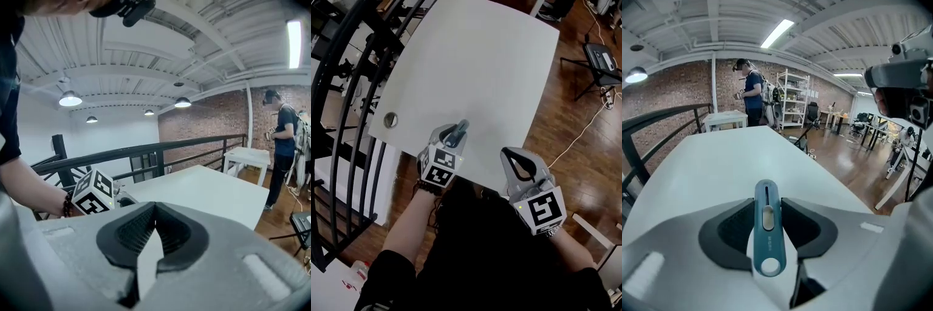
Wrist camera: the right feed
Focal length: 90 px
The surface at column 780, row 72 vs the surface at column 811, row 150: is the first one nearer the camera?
no
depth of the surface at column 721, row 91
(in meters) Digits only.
2.16
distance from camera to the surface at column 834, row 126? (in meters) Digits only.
4.25
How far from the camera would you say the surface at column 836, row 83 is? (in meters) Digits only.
3.88
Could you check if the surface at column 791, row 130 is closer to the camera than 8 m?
yes
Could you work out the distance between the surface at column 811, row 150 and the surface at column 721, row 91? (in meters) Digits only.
2.94
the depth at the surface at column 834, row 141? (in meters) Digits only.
2.77
